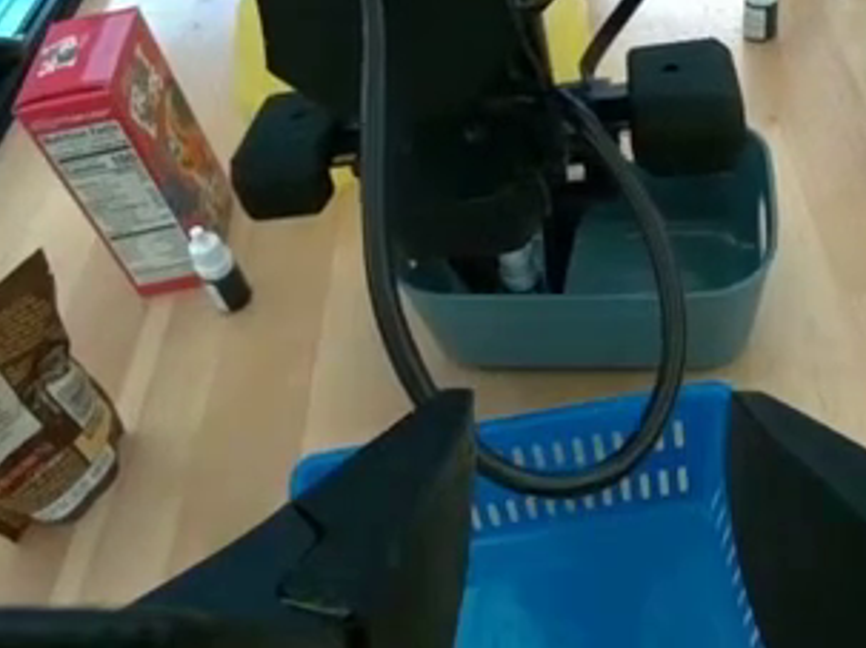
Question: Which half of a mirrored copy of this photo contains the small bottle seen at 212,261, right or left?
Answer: right

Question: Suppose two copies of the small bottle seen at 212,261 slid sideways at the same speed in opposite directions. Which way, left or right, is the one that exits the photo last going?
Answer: right

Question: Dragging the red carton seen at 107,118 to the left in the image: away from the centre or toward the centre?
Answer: away from the centre

